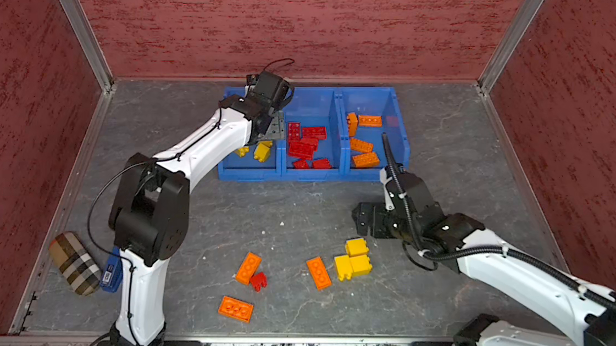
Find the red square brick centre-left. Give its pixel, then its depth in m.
(303, 144), 1.064 m
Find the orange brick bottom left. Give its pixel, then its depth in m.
(239, 310), 0.809 m
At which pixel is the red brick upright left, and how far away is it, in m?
(314, 133), 1.092 m
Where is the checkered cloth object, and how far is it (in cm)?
(85, 275), 83.6 cm
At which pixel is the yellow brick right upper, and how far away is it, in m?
(355, 247), 0.883 m
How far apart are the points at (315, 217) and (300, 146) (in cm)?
19.6
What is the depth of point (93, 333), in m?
0.811
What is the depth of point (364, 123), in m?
1.134
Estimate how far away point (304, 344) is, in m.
0.794
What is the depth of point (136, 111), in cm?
117.0
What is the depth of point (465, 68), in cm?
123.5
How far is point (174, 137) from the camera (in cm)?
110.5
